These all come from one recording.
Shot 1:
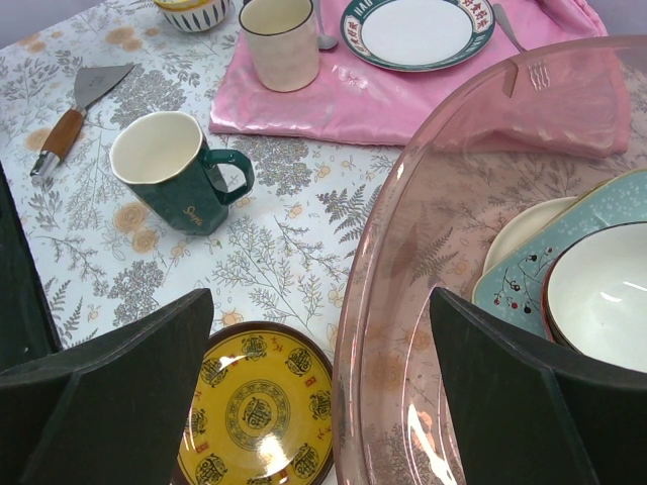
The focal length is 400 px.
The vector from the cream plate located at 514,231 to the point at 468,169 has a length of 9.2 centimeters.
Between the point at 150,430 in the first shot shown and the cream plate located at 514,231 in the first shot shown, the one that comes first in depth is the point at 150,430 in the first shot shown.
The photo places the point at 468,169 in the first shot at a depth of 42.7 centimeters.
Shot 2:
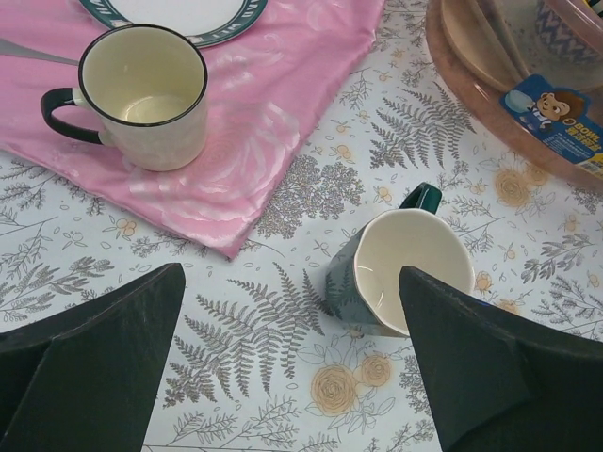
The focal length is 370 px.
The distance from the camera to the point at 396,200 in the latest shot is 37.4 centimeters.
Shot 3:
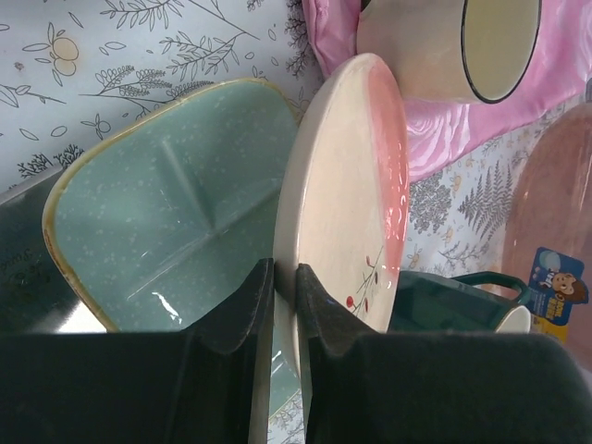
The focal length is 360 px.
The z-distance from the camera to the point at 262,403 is 8.9 centimeters.
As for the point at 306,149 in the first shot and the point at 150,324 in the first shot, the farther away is the point at 306,149 in the first shot.
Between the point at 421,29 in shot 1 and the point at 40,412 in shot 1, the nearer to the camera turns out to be the point at 40,412 in shot 1.
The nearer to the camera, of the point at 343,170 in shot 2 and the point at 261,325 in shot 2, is the point at 261,325 in shot 2.
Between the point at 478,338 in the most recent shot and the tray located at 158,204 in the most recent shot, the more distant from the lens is the tray located at 158,204 in the most recent shot.
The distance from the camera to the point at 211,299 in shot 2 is 31.5 centimeters.
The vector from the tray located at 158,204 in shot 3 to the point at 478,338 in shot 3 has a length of 17.2 centimeters.
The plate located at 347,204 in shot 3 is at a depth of 22.4 centimeters.
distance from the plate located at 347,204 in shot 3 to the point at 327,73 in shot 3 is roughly 8.7 centimeters
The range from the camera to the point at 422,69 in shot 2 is 42.9 centimeters.
